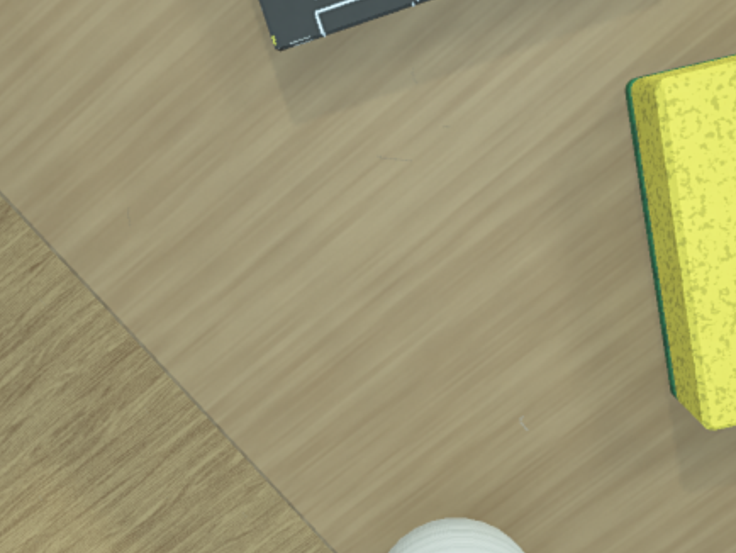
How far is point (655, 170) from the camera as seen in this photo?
0.280 meters

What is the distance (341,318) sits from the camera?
31.0cm

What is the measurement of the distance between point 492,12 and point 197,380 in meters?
0.159

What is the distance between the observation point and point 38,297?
1.187 m

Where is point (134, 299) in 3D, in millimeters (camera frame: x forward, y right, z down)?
(307, -81, 8)

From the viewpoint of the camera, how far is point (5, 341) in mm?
1199

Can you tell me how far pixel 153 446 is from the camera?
123.5 centimetres

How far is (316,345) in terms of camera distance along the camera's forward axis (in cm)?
31.2

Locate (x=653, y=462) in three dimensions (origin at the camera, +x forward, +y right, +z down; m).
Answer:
(0.324, 0.104, 0.068)

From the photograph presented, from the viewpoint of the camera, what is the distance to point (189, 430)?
1230 mm

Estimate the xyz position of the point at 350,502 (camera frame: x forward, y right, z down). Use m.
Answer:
(0.325, -0.007, 0.084)

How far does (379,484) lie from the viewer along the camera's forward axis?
32.4 cm

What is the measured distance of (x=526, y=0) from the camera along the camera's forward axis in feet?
0.948
